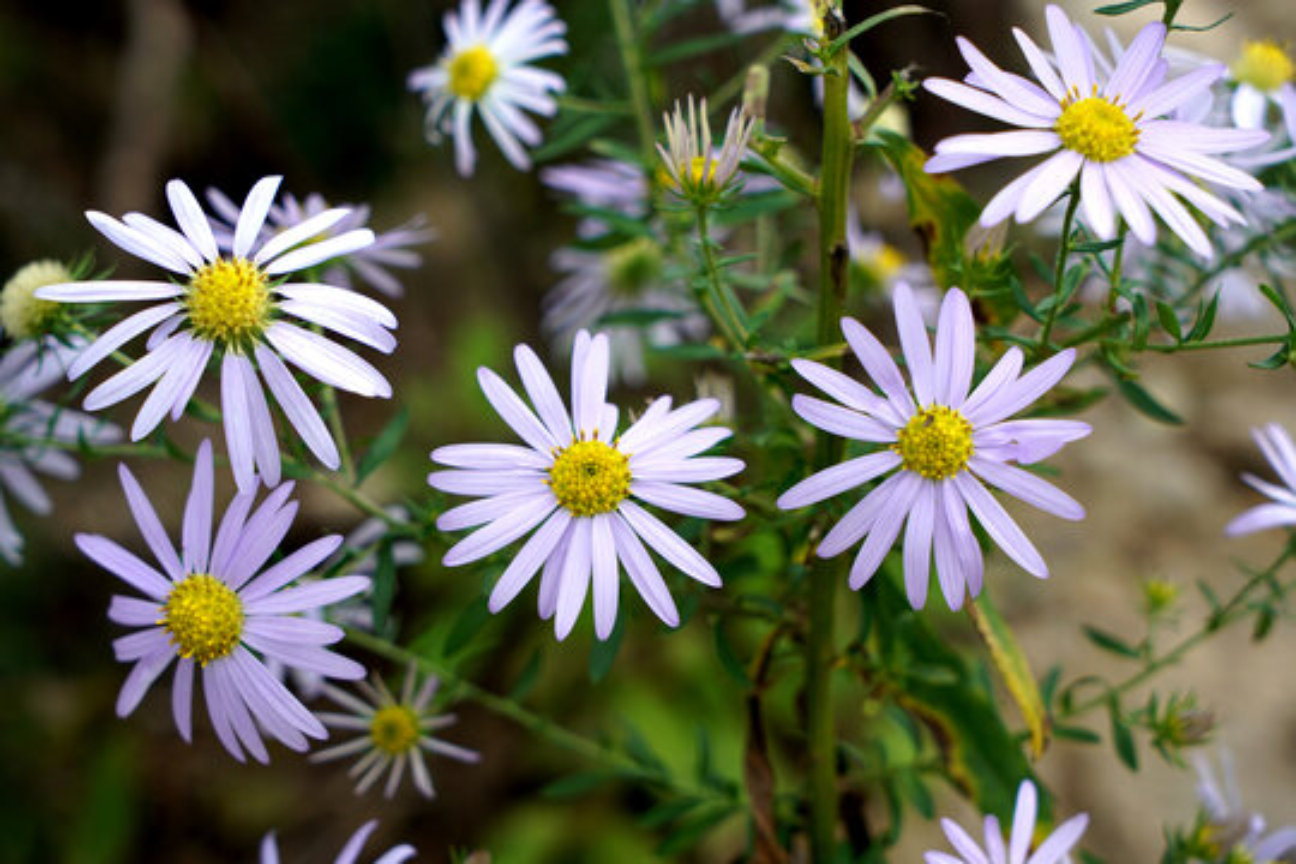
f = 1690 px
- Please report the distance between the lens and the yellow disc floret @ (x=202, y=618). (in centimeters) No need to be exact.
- 18 cm
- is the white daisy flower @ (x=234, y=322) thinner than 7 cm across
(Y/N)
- Y
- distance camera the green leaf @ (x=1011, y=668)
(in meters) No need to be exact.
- 0.19 m
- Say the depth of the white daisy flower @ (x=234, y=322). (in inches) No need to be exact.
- 7 in
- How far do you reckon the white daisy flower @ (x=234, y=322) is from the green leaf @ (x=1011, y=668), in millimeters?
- 94 mm
